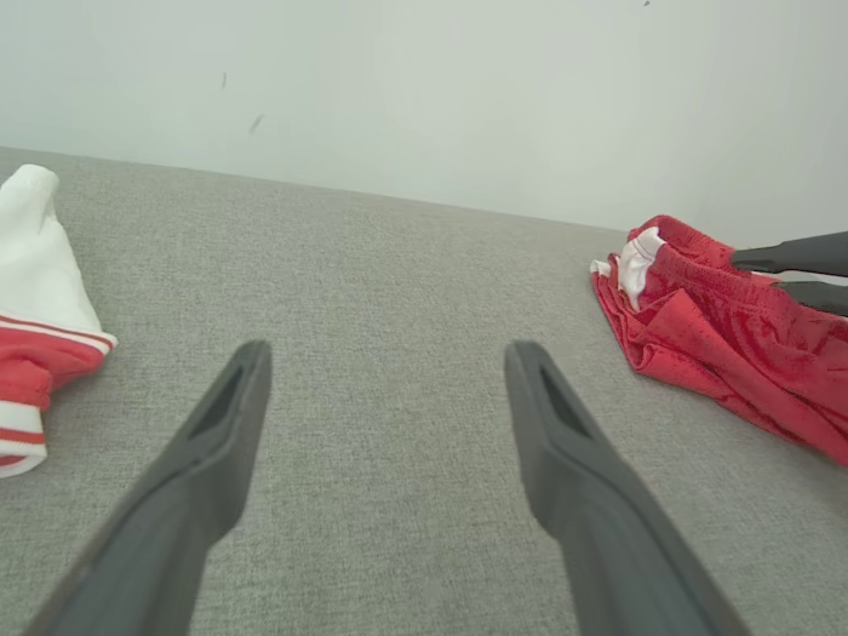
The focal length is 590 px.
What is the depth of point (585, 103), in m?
0.604
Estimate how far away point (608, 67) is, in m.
0.588
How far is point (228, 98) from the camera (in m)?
0.509
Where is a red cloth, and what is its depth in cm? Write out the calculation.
Pixel: (717, 337)
Edge pixels: (733, 411), (793, 301)
Size in pixels = √((793 - 733)² + (411 - 301)²) = 125 px
Real size ≈ 7.1 cm
Depth = focal length · real size / size in pixels = 590 · 7.1 / 125 = 33.5 cm
